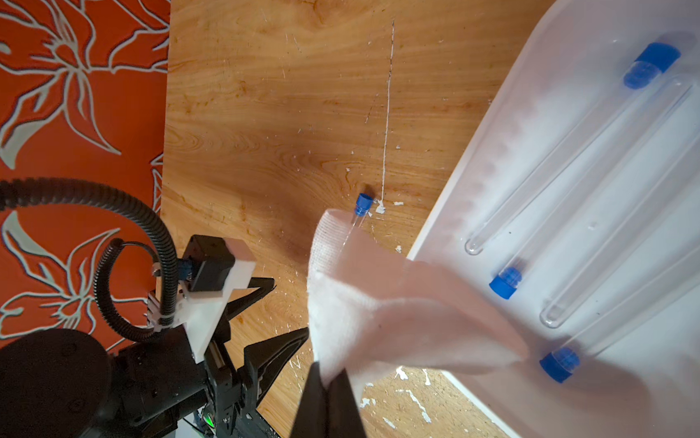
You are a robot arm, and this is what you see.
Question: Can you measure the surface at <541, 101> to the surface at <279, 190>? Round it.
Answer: 30 cm

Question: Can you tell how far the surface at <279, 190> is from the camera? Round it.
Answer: 39 cm

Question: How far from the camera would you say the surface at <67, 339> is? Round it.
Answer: 16 cm

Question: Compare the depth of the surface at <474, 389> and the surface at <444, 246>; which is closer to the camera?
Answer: the surface at <474, 389>

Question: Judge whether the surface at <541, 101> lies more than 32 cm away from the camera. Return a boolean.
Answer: false

